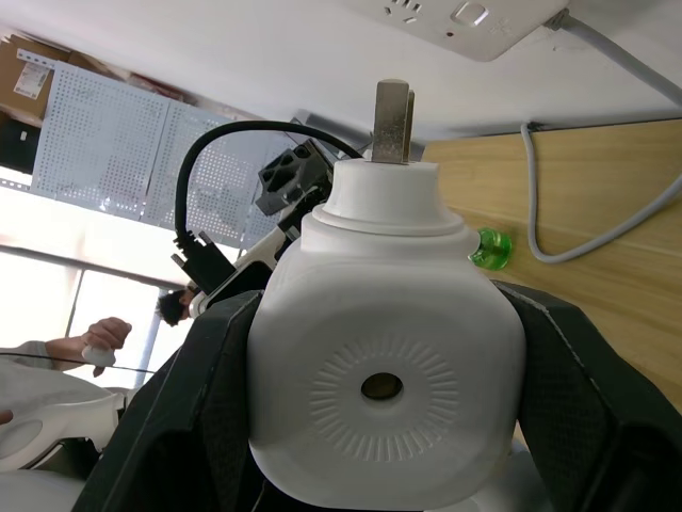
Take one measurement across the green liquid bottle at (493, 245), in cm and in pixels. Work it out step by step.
Physical size ~ 4.4 cm
Opposite edges: (486, 268), (498, 231)
Size in the image = sqrt((498 - 486)**2 + (268 - 231)**2) = 39 px
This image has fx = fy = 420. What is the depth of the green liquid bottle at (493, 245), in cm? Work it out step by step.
Distance = focal length * physical size / size in the image = 420 * 4.4 / 39 = 47.4 cm
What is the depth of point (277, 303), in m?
0.078
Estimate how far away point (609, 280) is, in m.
0.334
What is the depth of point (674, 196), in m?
0.303
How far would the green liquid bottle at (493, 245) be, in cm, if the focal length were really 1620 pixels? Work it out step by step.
Distance = focal length * physical size / size in the image = 1620 * 4.4 / 39 = 182.8 cm
